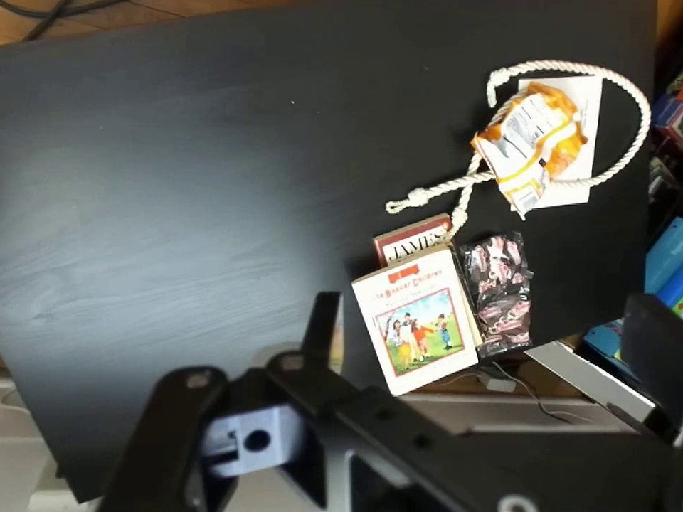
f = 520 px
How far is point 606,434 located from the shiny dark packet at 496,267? The distance is about 65.3 cm.
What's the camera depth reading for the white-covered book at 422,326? The white-covered book at 422,326 sits about 70.5 cm away.
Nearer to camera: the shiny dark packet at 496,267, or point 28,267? point 28,267
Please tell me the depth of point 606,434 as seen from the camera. Around 9.2 cm.
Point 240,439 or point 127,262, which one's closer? Point 240,439 is the nearer one.
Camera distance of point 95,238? I'd say 61.1 cm.
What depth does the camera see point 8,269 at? Approximately 60.2 cm.
